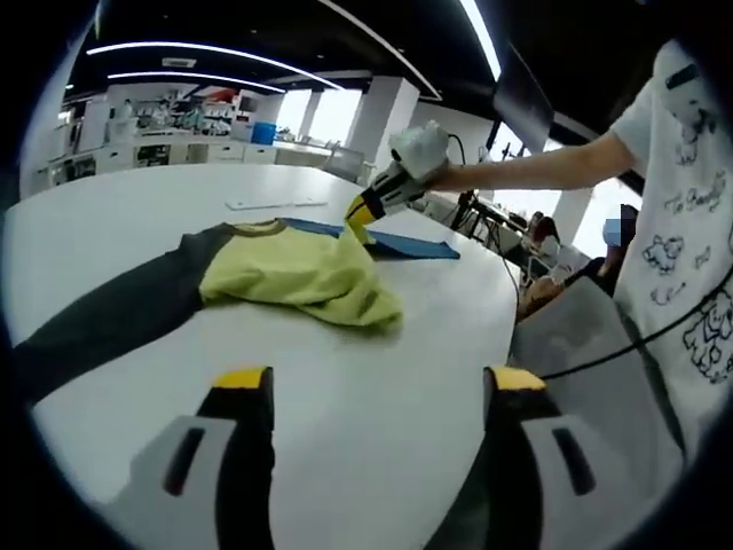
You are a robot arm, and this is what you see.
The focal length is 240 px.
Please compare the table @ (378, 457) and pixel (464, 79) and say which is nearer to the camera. Pretty sure it's the table @ (378, 457).
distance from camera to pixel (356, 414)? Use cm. Its depth is about 17.4 centimetres.
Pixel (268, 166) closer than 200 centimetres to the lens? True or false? True.
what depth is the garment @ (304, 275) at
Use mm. I'd estimate 273 millimetres.
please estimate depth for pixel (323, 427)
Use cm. Estimated at 15.4 centimetres.
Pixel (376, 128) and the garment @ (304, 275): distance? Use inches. Approximately 183.3 inches.
